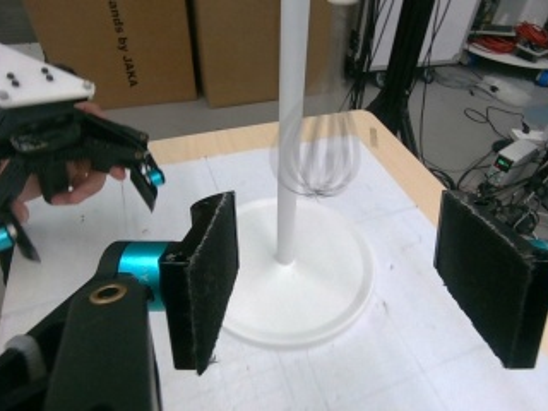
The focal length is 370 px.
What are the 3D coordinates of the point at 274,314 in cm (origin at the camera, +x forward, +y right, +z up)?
(37.9, 0.1, -11.0)

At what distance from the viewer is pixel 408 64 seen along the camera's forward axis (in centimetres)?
127.0

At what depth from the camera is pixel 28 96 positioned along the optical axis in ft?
0.944

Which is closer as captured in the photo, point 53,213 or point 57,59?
point 53,213

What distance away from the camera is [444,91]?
2182mm

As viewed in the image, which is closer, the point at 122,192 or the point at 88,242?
the point at 88,242

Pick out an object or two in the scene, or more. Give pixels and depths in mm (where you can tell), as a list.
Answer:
- blurred whisk (322, 154)
- pole (291, 129): 303 mm

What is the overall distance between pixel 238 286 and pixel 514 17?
292.4 cm

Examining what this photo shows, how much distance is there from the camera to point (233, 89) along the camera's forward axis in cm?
191.5

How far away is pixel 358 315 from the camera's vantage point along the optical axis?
379 millimetres

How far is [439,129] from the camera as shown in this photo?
1882 millimetres

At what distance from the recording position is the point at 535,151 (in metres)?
1.485

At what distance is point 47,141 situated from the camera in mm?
315

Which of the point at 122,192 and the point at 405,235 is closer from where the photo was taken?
the point at 405,235

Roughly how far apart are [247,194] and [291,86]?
26.5 centimetres

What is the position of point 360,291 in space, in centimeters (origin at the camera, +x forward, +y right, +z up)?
(39.8, 9.4, -9.4)

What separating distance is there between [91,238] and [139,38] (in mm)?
1563

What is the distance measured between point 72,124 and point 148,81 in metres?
1.705
